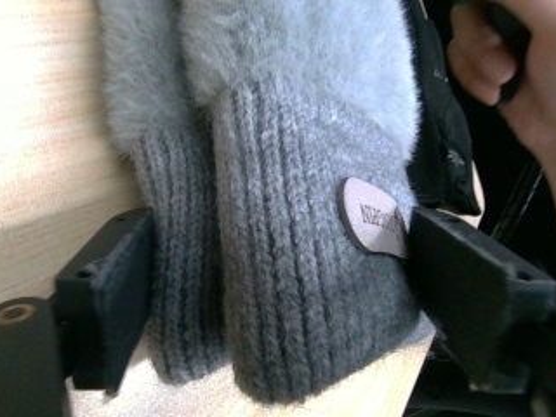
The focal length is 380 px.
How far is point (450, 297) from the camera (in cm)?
8.2
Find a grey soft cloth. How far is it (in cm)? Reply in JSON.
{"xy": [152, 117], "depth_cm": 11.1}
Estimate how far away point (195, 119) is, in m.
0.10
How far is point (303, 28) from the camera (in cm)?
10.2
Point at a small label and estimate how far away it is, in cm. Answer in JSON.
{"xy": [372, 218], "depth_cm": 9.1}
